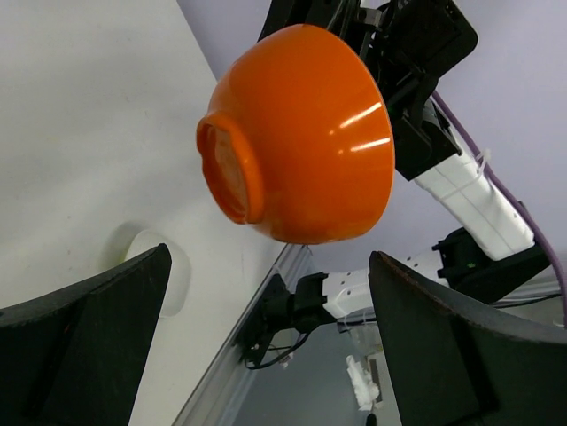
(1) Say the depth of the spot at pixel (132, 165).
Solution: 49.9 cm from the camera.
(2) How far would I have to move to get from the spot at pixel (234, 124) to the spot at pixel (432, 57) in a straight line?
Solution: Best guess: 21.7 cm.
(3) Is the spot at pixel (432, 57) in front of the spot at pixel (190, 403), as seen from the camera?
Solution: Yes.
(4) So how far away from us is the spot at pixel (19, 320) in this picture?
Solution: Estimated at 7.2 cm.
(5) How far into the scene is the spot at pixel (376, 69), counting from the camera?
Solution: Its depth is about 28.8 cm.
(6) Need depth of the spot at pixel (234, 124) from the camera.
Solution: Depth: 14.8 cm.
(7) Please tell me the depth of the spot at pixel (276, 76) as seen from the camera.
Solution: That's 14.1 cm.
